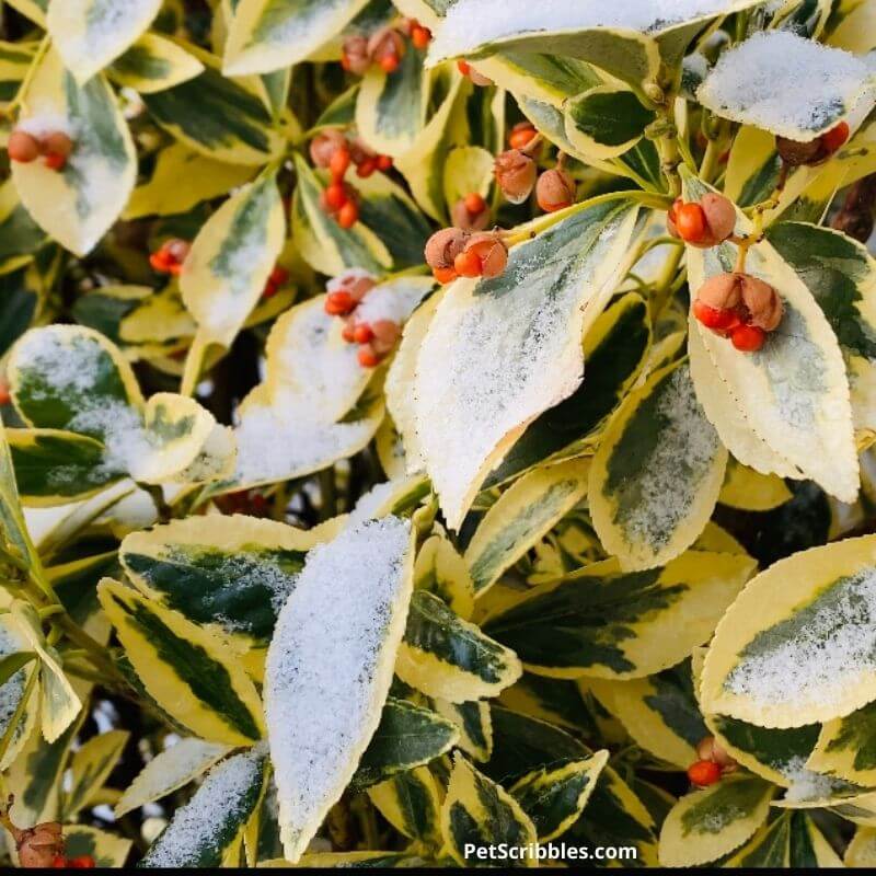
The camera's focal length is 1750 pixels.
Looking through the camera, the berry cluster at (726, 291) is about 10.6in away.
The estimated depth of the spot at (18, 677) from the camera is 12.2in.
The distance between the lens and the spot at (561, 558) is 14.5in.
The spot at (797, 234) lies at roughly 11.4in from the camera.
